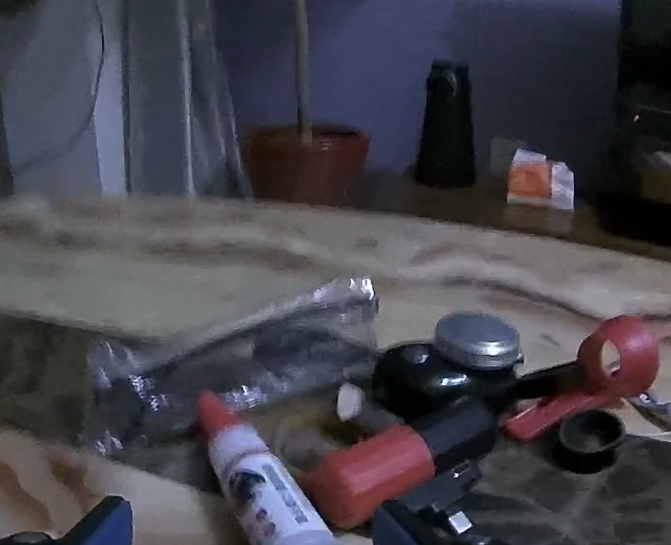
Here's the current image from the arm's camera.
Estimate depth: the round tin seen at <481, 338>. (Unit: mm)
=> 262
What is the distance between the camera and the spot at pixel <510, 434>, in mm?
=> 258
Not the pixel distance, the real one: how far is the spot at pixel <143, 456> from the spot at pixel <510, 434>, in mm?
=> 160
Estimate the distance between the camera and the spot at pixel <197, 179>. (Unit: mm)
=> 1252
Give me the depth of the spot at pixel <143, 456>. (Unit: mm)
=> 240
